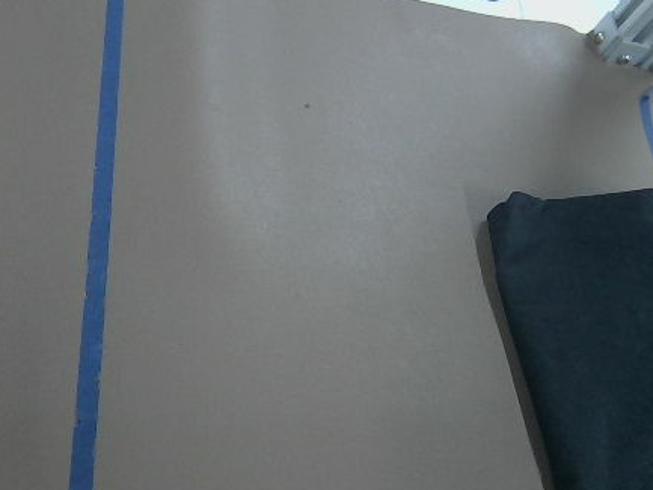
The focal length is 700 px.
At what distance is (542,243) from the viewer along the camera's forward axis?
1.480ft

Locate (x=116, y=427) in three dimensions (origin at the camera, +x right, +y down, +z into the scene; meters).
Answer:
(-0.096, 0.084, 0.315)

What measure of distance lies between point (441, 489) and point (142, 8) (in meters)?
0.334

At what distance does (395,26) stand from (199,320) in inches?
10.85

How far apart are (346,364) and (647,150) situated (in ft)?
1.039

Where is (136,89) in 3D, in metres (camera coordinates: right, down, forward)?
(-0.110, -0.090, 0.411)

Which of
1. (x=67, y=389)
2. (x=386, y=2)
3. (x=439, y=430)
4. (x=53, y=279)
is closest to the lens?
(x=67, y=389)

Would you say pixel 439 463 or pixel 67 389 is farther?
pixel 439 463

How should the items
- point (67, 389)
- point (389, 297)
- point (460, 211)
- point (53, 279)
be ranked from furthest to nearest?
point (460, 211) → point (389, 297) → point (53, 279) → point (67, 389)

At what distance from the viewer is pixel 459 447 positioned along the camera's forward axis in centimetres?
36.7

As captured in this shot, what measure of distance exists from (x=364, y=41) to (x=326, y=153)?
0.349 feet

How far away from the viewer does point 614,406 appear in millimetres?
401

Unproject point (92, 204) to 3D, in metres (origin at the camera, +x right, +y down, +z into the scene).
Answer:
(-0.122, -0.021, 0.366)

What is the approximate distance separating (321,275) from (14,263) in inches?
6.25

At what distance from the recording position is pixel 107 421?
31.5cm

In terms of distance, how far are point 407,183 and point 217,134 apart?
121 millimetres

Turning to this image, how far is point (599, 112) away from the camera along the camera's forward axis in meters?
0.541

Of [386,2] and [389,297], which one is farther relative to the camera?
[386,2]

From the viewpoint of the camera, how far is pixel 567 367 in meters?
0.405

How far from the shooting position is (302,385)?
0.355 meters

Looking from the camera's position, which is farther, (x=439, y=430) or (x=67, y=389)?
(x=439, y=430)

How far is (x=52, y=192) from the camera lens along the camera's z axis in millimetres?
362

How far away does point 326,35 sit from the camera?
0.485 m
